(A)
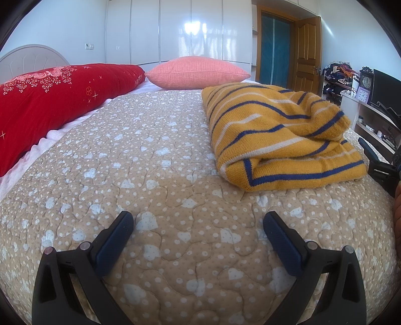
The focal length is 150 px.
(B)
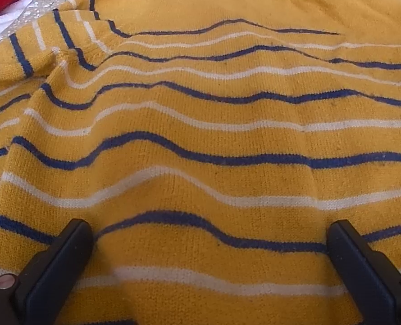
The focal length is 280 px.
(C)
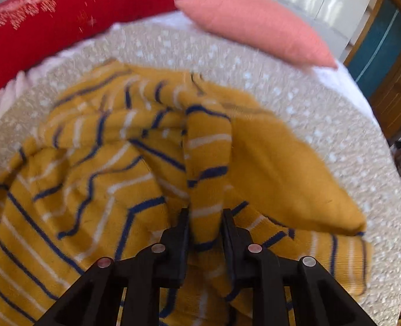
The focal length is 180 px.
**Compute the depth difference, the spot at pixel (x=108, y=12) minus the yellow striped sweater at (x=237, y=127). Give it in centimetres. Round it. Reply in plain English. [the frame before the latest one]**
It's 9 cm deeper.

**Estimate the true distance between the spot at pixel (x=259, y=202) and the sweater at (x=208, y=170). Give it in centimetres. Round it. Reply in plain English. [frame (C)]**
Approximately 6 cm.

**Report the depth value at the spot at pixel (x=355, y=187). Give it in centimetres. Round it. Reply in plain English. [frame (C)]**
Looks like 20 cm.

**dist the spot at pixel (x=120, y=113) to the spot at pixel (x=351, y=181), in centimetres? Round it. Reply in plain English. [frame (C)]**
Roughly 31 cm in a straight line.

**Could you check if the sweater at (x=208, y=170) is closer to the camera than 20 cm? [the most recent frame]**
Yes

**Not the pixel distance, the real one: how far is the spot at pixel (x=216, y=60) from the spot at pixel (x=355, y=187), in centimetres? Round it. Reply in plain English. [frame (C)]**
Estimated: 32 cm.

